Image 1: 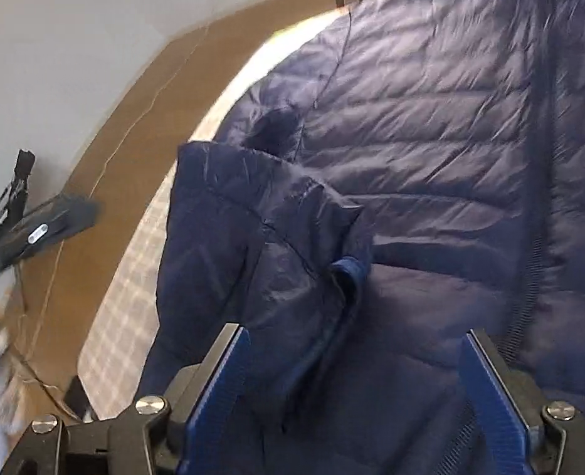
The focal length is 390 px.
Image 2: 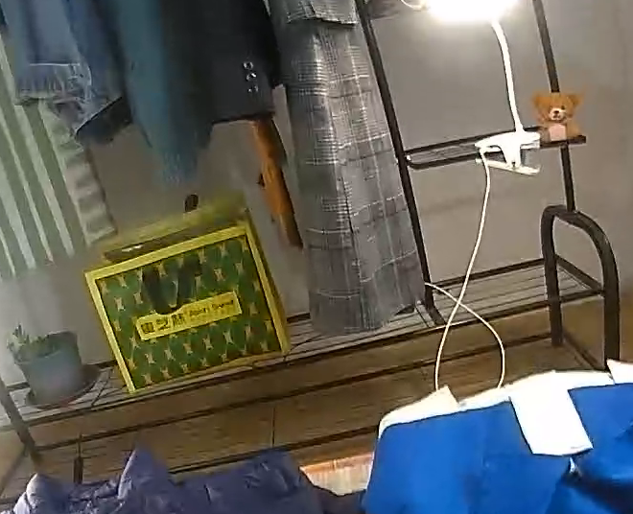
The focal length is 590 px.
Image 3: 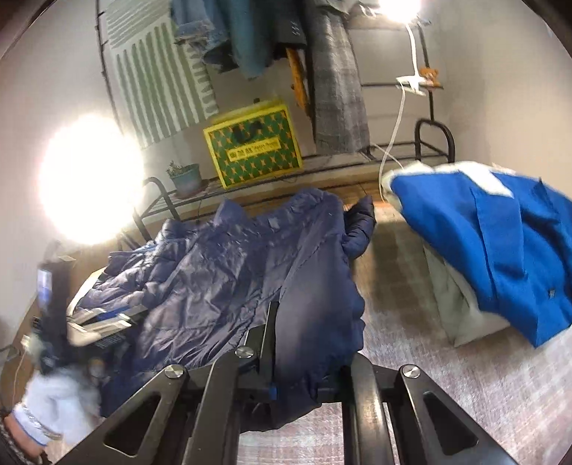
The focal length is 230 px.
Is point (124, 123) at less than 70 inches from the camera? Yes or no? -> Yes.
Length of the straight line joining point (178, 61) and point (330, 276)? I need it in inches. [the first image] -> ~89.9 inches.
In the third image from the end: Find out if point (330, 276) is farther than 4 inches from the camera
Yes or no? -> Yes.
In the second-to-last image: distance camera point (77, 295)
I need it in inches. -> ~49.5 inches.
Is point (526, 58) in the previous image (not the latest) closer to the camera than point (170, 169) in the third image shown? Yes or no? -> No.
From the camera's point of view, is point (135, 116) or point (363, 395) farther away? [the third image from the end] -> Point (135, 116).
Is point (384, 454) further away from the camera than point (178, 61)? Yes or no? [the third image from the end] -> No.
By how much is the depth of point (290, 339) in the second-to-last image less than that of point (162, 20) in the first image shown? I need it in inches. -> 50.0 inches.
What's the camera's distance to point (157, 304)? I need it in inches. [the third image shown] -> ~10.3 inches.
